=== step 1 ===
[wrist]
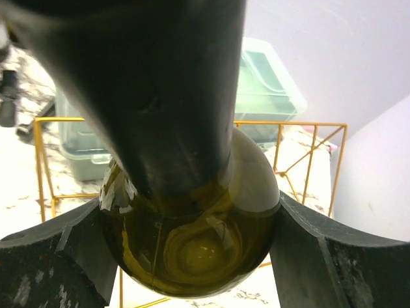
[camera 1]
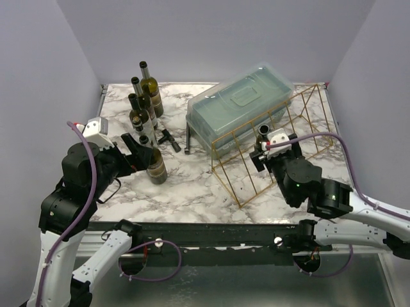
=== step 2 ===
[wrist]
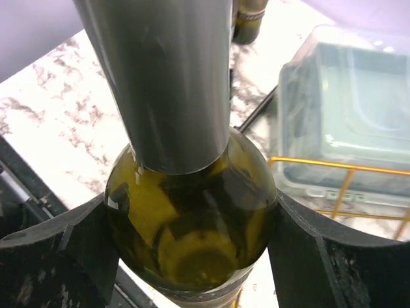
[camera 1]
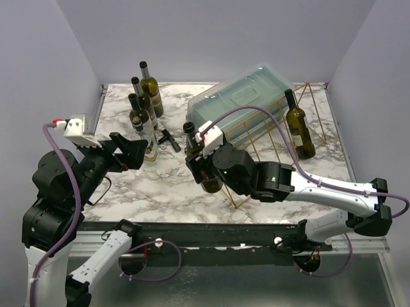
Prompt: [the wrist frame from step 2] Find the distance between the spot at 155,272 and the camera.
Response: 0.097 meters

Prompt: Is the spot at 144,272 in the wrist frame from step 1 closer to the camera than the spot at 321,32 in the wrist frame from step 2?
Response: yes

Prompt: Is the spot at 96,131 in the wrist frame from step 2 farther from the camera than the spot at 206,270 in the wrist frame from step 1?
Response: yes

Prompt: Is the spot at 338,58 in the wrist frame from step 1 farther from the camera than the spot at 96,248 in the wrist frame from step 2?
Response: yes

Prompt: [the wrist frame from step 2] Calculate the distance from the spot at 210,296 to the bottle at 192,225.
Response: 0.047 meters

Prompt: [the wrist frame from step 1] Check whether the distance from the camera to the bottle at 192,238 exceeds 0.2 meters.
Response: no

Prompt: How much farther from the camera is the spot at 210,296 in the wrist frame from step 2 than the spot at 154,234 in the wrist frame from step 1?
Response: 0.023 meters

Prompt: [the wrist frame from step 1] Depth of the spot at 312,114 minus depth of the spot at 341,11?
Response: 0.208 meters

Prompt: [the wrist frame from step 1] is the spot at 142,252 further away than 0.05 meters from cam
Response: yes

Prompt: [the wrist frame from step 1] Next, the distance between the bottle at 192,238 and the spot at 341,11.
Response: 0.649 meters

